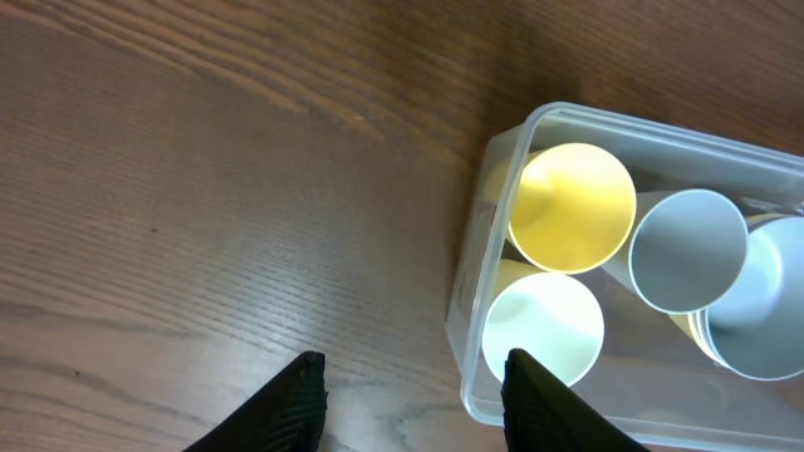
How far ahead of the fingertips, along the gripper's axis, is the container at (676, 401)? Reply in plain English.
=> Estimated 189 millimeters.
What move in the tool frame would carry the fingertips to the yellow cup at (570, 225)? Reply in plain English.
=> It's 113 millimeters right, 50 millimeters down and 180 millimeters forward in the gripper's frame.
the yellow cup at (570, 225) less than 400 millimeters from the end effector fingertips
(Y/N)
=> Y.
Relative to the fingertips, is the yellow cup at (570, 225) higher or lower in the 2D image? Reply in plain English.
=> In the 2D image, the yellow cup at (570, 225) appears higher than the fingertips.
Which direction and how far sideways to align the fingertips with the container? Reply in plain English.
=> That's 246 millimeters right.
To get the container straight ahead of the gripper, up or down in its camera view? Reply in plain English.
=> Down, in the image.
